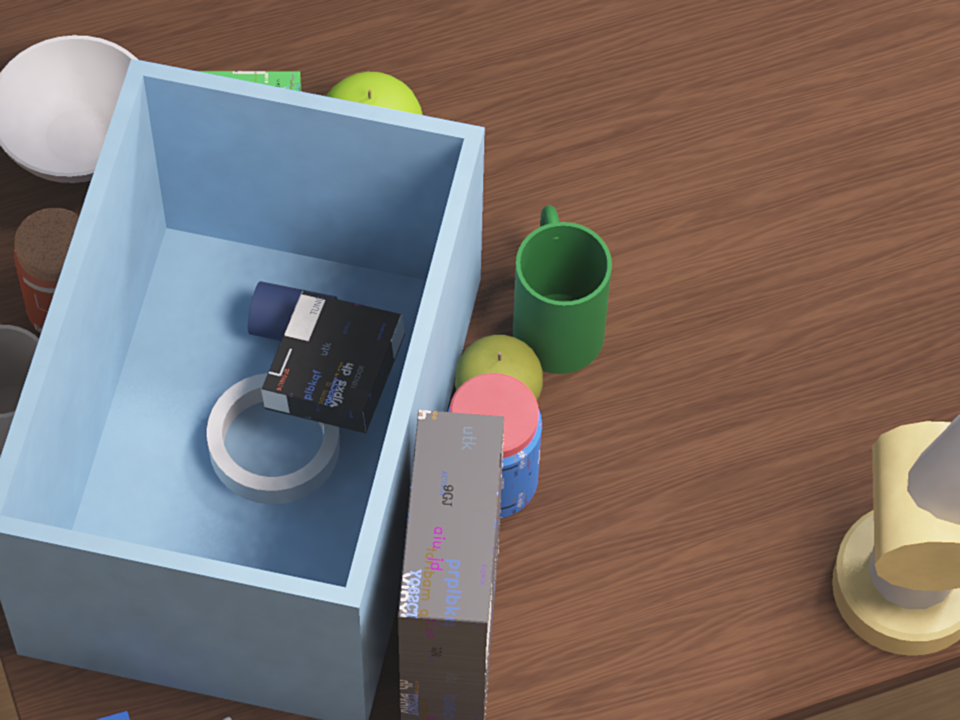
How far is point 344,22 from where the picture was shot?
8.190ft

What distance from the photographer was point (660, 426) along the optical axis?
232.9cm

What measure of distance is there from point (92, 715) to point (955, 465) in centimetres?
64.5

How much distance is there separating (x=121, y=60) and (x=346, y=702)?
573 millimetres

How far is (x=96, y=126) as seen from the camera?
2.442 meters

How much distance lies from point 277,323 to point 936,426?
1.683 feet

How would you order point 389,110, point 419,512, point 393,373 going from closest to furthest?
point 419,512 < point 389,110 < point 393,373

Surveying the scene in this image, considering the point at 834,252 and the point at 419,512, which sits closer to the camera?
the point at 419,512

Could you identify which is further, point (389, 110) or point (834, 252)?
point (834, 252)

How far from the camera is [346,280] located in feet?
7.812

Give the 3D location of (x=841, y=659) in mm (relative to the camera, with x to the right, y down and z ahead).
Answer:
(263, 218, 2242)

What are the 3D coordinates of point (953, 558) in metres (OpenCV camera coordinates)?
(0.324, 0.136, 2.110)

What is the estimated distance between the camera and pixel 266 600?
204.2 cm

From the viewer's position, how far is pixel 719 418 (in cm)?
233.3

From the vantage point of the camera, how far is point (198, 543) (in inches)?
89.59

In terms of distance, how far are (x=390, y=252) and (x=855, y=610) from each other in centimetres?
44.9

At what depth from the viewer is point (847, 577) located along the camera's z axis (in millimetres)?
2234
